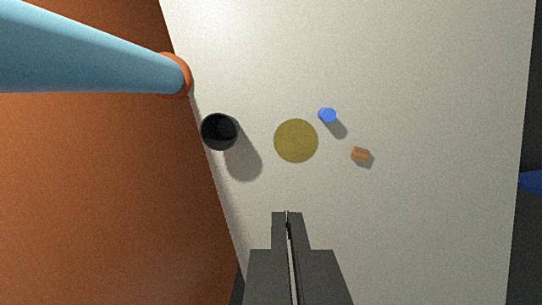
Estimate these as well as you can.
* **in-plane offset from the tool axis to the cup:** left by 0.129m / up by 0.014m
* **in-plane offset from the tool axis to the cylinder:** right by 0.096m / up by 0.055m
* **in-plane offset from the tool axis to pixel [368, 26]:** right by 0.175m / up by 0.220m
